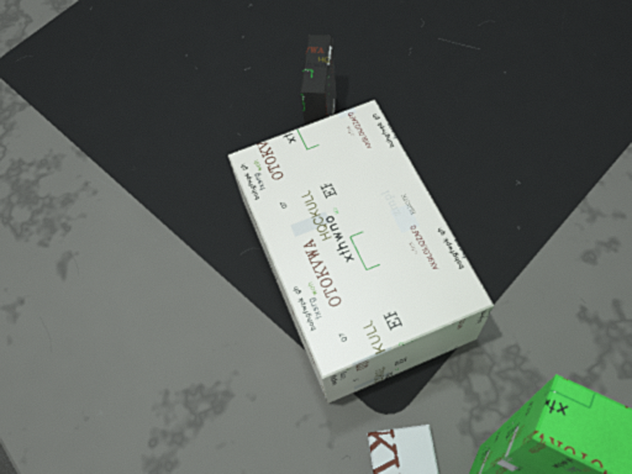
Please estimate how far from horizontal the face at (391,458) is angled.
0 degrees

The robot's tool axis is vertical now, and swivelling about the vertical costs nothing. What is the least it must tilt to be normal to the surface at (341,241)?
0 degrees

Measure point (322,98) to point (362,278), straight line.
0.101 metres

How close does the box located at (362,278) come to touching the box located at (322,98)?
0.012 metres

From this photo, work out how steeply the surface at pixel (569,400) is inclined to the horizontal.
0 degrees

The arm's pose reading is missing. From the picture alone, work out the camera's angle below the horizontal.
63 degrees

